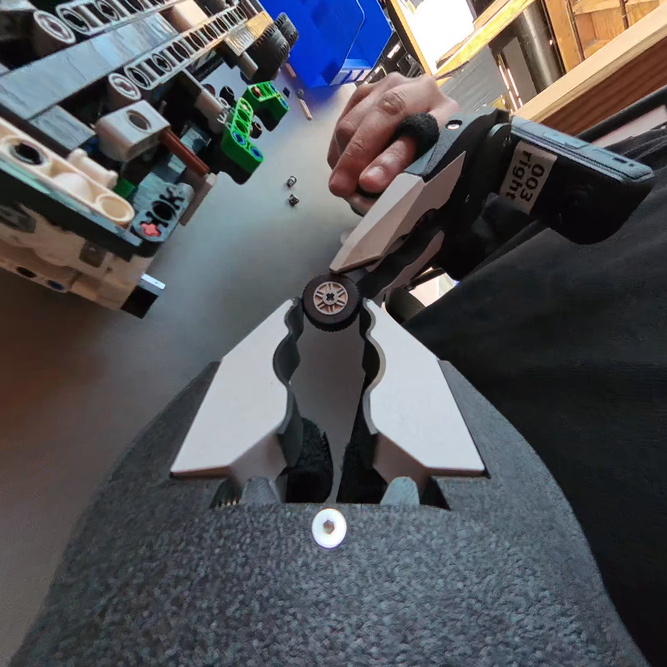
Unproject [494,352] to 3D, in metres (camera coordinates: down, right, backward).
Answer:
(0.018, 0.153, -0.267)

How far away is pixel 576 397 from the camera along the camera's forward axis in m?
0.211

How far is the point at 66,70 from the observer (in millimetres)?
70

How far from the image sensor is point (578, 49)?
4.800 metres

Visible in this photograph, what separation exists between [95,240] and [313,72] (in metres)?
0.455

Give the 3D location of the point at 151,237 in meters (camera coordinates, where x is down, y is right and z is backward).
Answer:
(-0.025, -0.046, -0.071)

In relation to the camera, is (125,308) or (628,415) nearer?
(125,308)

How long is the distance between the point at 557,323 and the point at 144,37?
0.308 m

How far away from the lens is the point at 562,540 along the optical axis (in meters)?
0.052

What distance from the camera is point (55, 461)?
10.7 cm

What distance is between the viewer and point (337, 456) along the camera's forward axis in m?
0.211

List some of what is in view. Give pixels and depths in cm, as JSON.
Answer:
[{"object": "blue bin", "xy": [332, 39], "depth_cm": 34.8}, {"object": "small black wheel", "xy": [330, 301], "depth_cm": 14.0}, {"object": "grey table", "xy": [234, 252], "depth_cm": 20.3}]

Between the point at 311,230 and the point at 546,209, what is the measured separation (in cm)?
19.2

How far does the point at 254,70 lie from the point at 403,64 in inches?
159.22

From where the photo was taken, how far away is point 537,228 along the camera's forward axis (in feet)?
0.989

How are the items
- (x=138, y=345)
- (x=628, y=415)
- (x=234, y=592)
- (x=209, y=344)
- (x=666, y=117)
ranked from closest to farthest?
(x=234, y=592) < (x=138, y=345) < (x=209, y=344) < (x=628, y=415) < (x=666, y=117)

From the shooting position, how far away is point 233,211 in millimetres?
215

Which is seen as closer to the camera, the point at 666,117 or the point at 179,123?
the point at 179,123
